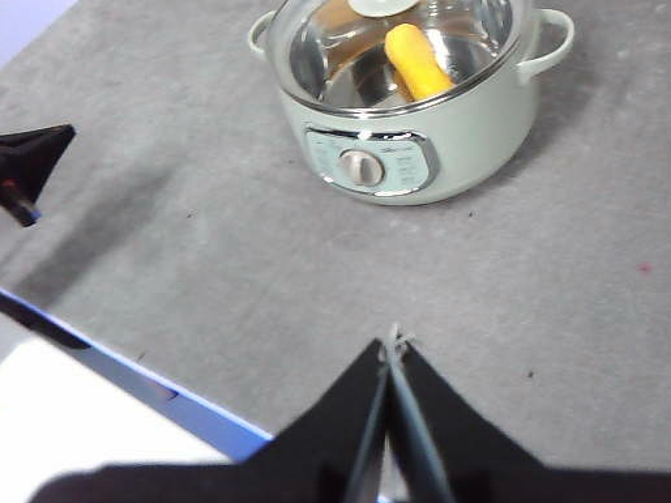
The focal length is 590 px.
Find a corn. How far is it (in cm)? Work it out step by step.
Position in the image: (418, 62)
Edge pixels: (395, 72), (434, 51)
Apparent size = √((434 − 395)² + (72 − 51)²) = 44 px
Physical size ≈ 4.2 cm
Distance from the camera = focal length × physical size ÷ apparent size = 590 × 4.2 ÷ 44 = 56.3 cm
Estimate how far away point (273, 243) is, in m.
0.576
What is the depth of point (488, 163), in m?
0.523
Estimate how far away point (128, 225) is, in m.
0.627
